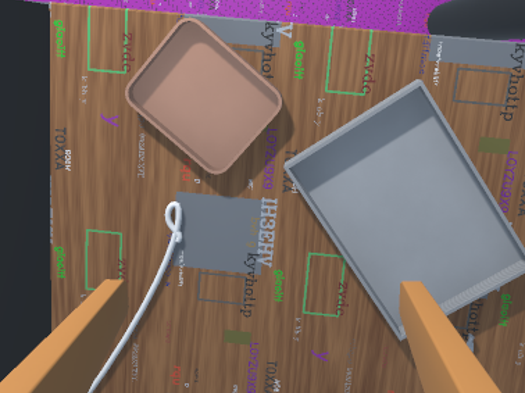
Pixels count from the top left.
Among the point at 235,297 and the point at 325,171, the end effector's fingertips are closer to the point at 325,171.
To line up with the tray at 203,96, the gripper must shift left.
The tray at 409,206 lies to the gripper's right.
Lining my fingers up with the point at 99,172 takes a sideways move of 7.1 in to the left.
